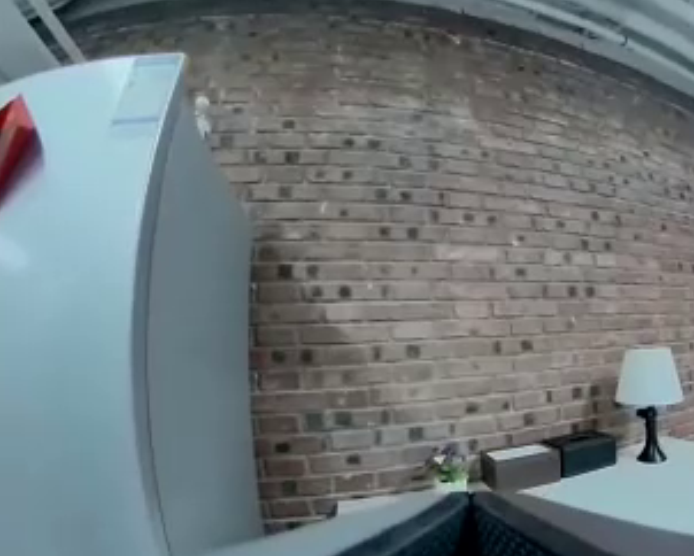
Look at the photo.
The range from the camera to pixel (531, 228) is 105.7 cm.
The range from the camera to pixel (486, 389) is 93.2 cm.
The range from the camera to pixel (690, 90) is 130.2 cm.
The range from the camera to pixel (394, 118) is 115.0 cm.
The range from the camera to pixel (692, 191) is 113.7 cm.
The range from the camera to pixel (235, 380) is 78.2 cm.
